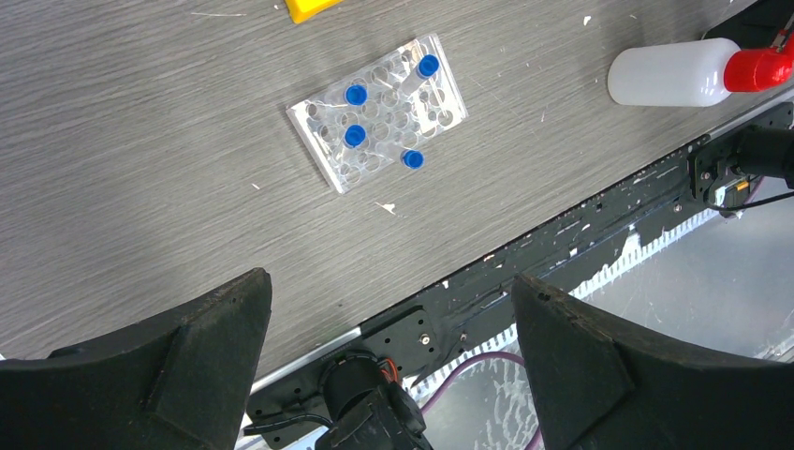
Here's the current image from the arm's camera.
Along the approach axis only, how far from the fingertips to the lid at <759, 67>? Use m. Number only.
0.226

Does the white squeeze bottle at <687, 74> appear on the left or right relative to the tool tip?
right

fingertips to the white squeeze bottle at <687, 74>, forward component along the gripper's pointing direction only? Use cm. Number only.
25.8

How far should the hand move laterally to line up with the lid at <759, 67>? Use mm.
297 right

